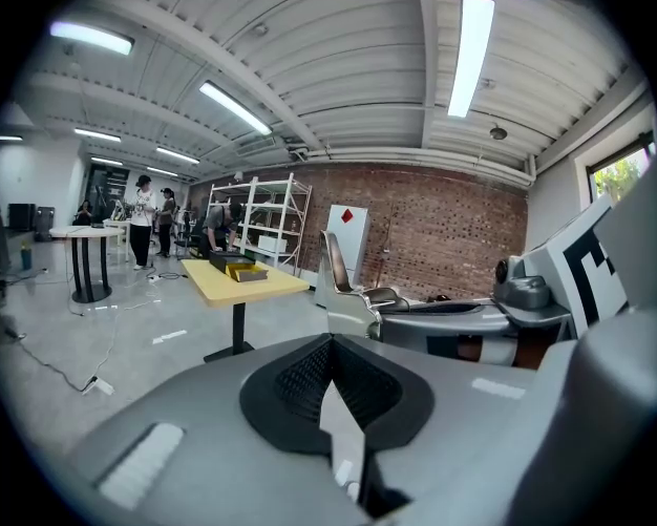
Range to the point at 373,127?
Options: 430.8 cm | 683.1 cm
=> 430.8 cm
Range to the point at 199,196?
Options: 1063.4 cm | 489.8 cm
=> 1063.4 cm
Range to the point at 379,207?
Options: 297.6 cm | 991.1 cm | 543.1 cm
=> 543.1 cm
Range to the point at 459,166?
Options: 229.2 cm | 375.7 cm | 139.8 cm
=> 375.7 cm
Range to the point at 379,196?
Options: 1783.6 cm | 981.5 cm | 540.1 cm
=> 540.1 cm
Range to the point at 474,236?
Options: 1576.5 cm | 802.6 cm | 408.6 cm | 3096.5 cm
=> 408.6 cm
